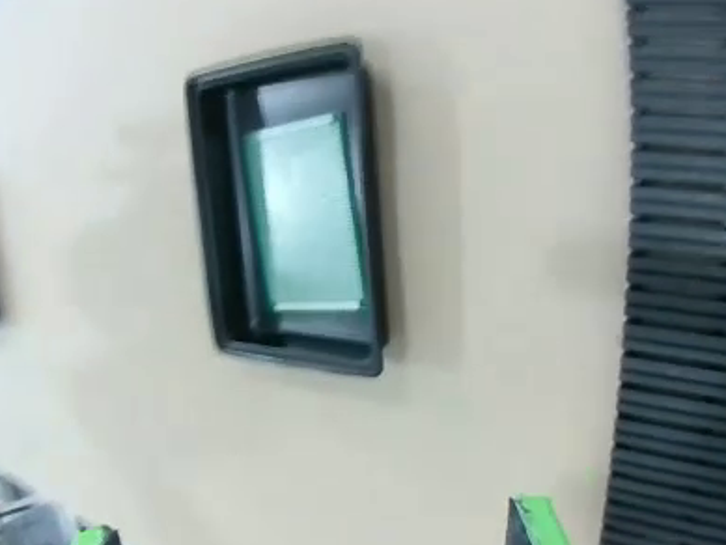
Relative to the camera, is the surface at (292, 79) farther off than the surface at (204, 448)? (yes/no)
No.

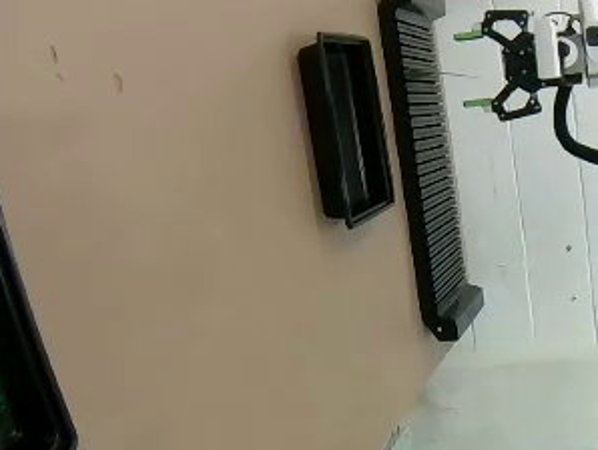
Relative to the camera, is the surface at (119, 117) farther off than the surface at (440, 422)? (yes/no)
No.

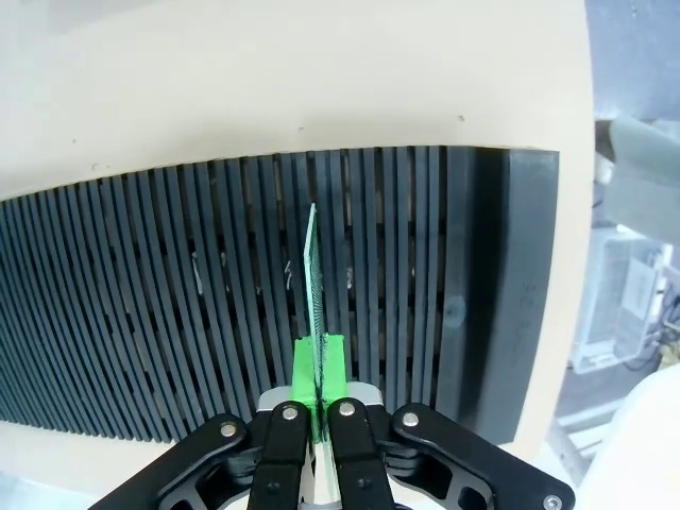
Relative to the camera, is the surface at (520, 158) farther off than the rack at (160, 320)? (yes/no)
No.

